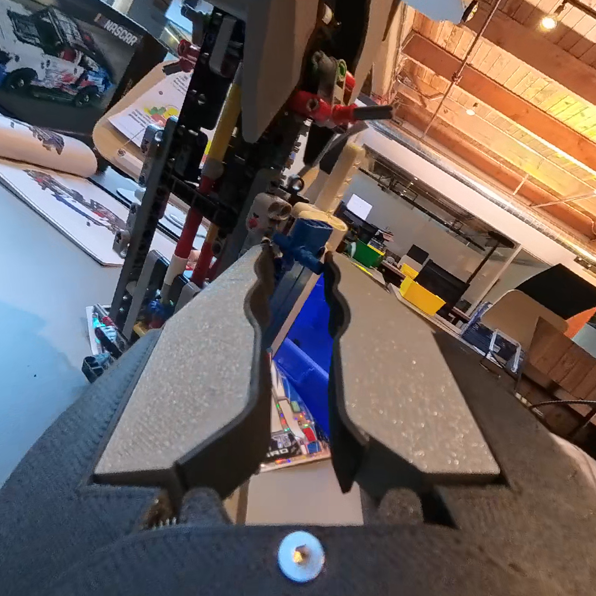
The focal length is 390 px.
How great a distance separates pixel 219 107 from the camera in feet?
0.571

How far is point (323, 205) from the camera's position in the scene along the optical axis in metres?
0.177

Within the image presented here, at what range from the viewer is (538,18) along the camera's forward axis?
11.899ft

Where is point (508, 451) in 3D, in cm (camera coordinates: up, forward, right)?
(-2.7, 6.8, 3.7)

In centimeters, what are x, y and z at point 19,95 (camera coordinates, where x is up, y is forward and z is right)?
(38.3, 72.3, -52.3)

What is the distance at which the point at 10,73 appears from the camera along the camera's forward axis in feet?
2.374

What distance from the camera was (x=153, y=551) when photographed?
0.051 metres

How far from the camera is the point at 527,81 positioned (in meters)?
4.556

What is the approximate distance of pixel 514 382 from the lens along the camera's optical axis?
677 millimetres

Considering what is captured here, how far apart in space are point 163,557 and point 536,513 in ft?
0.178

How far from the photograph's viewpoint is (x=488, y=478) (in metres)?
0.064

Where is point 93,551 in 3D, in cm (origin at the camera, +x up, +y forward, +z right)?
(-3.5, 5.4, -2.8)

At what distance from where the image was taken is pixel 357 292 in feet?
0.360
